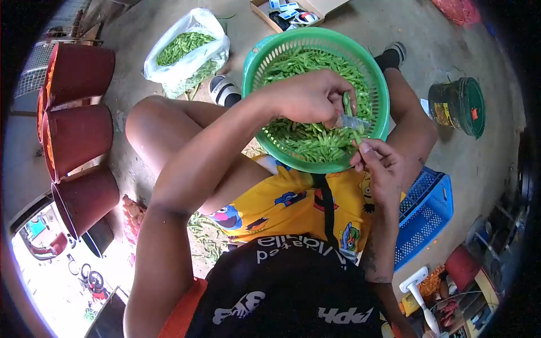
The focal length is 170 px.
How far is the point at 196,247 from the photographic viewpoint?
1026mm

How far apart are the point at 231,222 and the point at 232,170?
11.0 cm

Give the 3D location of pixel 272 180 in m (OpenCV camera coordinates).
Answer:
(0.010, 0.020, 0.391)

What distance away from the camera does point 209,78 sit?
0.671 meters

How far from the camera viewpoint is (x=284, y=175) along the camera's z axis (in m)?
0.426

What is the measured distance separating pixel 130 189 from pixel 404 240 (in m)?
1.745

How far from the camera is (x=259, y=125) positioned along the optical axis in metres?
0.226

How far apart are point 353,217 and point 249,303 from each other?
0.305 meters

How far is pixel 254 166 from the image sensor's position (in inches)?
15.62

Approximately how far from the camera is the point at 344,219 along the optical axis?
13.65 inches

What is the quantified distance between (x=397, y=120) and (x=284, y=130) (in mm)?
358

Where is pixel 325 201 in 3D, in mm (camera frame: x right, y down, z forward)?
(128, 66, 368)

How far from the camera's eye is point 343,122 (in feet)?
0.816

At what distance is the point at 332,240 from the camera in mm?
324

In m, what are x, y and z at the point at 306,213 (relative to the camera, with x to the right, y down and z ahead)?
(0.081, 0.088, 0.355)

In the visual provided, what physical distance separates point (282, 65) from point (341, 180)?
0.317 meters

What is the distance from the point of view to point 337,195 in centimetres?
39.8
